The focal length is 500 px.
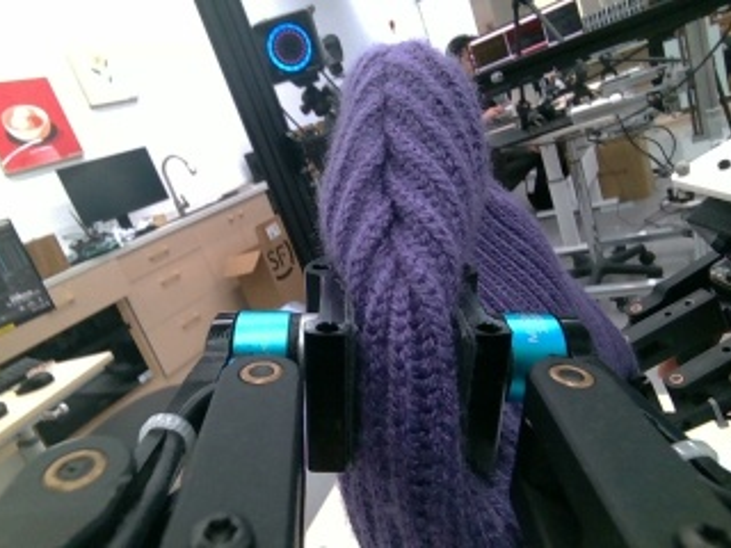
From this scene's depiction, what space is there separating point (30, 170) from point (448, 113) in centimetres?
327.0

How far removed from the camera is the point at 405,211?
8.9cm

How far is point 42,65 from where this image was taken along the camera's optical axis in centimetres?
281.3

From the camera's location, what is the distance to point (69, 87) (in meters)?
2.924

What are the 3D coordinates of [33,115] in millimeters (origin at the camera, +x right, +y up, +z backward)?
(-1920, 917, -2740)

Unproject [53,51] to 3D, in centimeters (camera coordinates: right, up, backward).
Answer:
(-188.6, 134.8, -287.4)

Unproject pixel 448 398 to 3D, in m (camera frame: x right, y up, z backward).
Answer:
(0.013, -0.020, -0.081)

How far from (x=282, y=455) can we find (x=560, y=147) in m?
2.633

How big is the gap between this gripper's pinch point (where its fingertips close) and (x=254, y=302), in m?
2.996

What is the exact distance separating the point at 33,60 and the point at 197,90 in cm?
109.4

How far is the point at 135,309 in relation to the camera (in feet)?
8.538

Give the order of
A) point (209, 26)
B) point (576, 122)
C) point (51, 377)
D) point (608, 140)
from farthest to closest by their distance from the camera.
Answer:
point (608, 140) > point (576, 122) > point (51, 377) > point (209, 26)

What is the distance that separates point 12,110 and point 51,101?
0.230 meters

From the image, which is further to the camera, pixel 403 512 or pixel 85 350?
pixel 85 350

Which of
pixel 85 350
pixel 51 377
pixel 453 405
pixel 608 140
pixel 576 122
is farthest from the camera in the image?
pixel 608 140

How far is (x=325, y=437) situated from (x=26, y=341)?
98.97 inches

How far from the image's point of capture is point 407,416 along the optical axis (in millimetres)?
81

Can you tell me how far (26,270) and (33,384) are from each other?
44.0 cm

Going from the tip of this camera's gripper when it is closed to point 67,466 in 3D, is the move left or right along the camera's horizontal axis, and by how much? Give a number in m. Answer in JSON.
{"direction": "left", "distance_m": 0.038}

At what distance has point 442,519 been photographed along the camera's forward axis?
8.2cm

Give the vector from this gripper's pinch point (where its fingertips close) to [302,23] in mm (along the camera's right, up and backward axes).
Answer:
(-135, 527, -906)

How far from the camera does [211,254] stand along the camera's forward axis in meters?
3.065

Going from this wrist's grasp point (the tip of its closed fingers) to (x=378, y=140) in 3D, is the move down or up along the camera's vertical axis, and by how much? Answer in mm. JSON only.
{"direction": "up", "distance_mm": 32}

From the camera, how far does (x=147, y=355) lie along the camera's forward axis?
2.655 metres

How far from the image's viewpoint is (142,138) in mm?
3238

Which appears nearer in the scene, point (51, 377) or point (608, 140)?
point (51, 377)

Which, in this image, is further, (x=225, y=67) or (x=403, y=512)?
(x=225, y=67)
